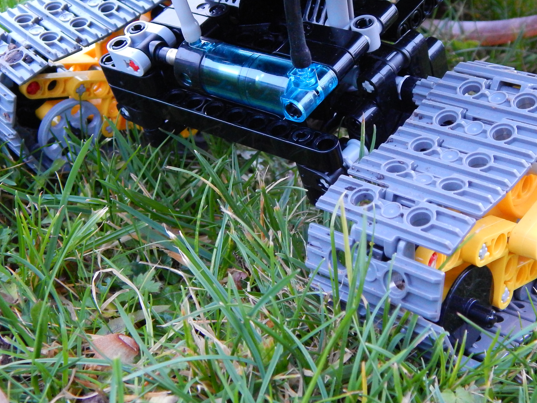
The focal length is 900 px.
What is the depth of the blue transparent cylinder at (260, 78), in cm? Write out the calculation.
Endpoints: (200, 63), (331, 90)
Real span ≈ 3.6 cm
Apparent span = sqrt((331 - 200)^2 + (90 - 63)^2) = 134 px
Depth = focal length * real span / apparent span = 900 * 3.6 / 134 = 24.2 cm
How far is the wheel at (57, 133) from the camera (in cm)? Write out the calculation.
Endpoints: (39, 145), (96, 107)
Real span ≈ 2.4 cm
Apparent span = sqrt((96 - 39)^2 + (145 - 107)^2) = 69 px
Depth = focal length * real span / apparent span = 900 * 2.4 / 69 = 31.3 cm
